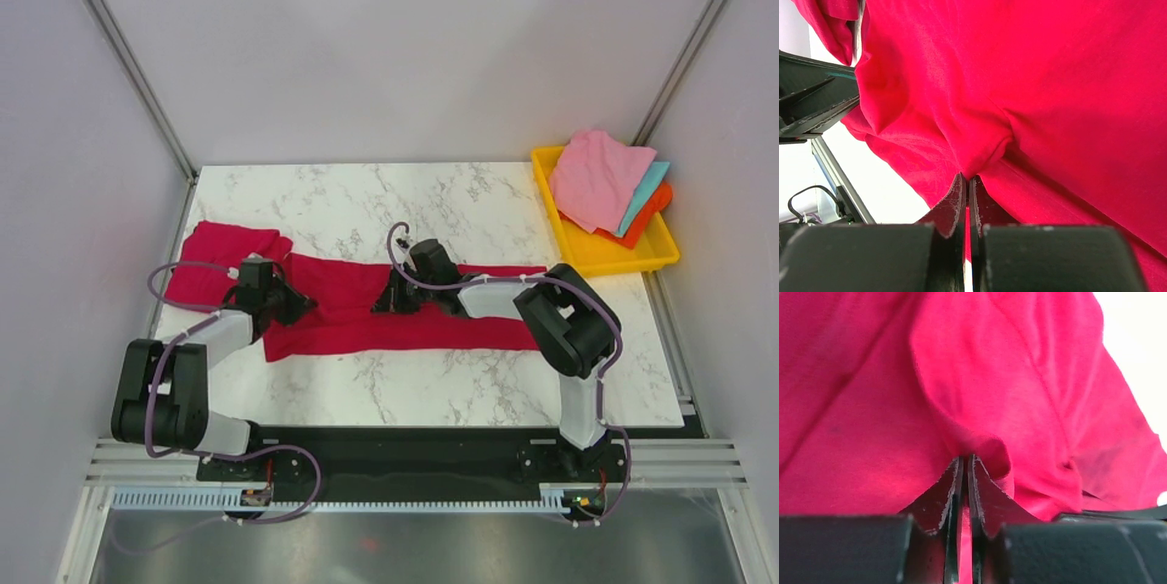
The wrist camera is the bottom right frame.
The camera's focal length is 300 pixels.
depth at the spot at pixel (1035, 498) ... 8.8 inches
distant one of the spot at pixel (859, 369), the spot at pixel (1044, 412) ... the spot at pixel (1044, 412)
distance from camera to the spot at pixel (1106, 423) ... 11.0 inches
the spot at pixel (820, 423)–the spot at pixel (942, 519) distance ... 3.1 inches
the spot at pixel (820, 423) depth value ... 4.8 inches
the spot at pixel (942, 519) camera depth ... 2.9 inches
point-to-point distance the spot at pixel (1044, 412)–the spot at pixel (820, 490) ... 5.5 inches
